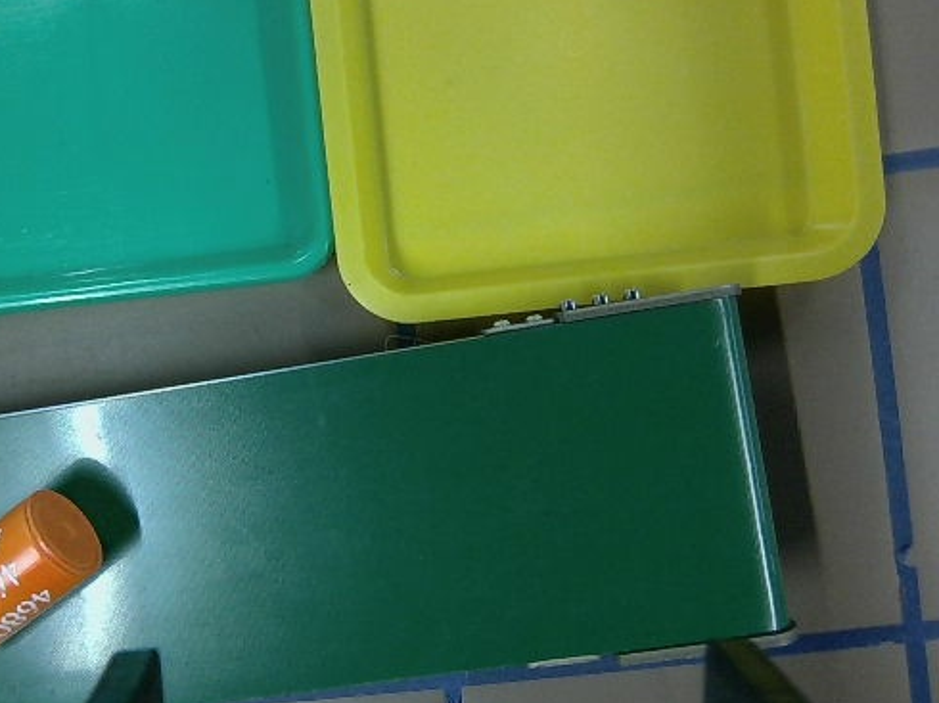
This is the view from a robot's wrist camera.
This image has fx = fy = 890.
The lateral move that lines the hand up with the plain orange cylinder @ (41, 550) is 0.16 m left.
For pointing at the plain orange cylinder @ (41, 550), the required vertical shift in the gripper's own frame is down.
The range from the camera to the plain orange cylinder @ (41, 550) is 0.40 m.
